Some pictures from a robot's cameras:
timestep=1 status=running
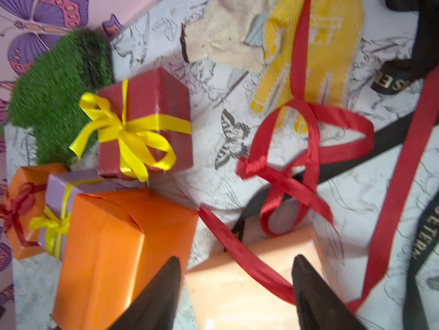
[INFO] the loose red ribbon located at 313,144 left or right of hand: Right.
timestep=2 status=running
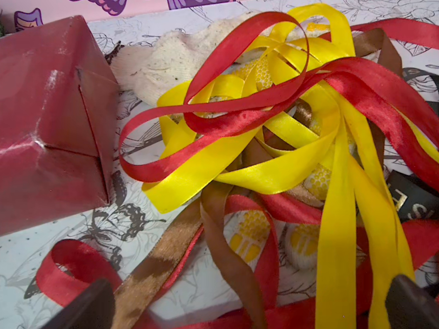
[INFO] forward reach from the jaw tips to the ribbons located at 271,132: 5.3in.
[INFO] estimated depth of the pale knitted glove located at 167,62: 11.4in.
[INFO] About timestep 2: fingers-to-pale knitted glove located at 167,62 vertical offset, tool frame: 0.8in up.
